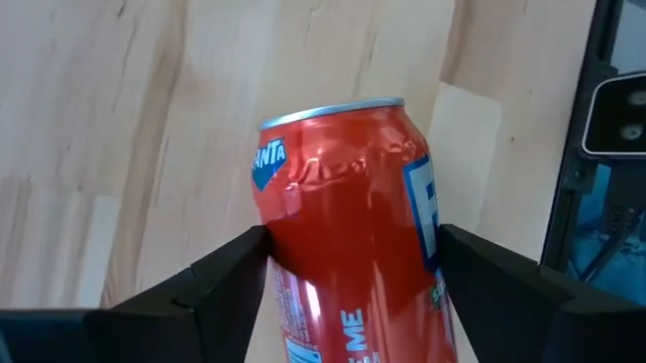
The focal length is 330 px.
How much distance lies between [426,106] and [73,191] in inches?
5.35

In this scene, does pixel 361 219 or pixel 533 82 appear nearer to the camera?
pixel 361 219

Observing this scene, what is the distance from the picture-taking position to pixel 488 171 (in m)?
0.148

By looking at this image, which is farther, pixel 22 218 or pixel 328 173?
pixel 22 218

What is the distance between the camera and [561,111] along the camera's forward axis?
6.03 inches

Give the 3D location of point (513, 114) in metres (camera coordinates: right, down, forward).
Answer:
(0.085, -0.032, 0.147)

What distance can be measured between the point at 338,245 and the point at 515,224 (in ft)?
0.362

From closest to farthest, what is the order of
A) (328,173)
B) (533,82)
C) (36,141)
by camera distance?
(328,173) < (36,141) < (533,82)

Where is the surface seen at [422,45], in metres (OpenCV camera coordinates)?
(0.040, -0.057, 0.133)

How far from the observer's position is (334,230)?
0.287ft

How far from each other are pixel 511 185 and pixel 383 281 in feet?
0.325

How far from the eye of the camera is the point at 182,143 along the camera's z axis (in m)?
0.117

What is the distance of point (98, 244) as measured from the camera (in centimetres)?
11.5

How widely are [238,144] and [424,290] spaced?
3.17 inches

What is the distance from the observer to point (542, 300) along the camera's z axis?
61 millimetres

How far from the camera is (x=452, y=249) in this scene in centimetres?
9.4

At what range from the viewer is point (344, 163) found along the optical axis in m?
0.085
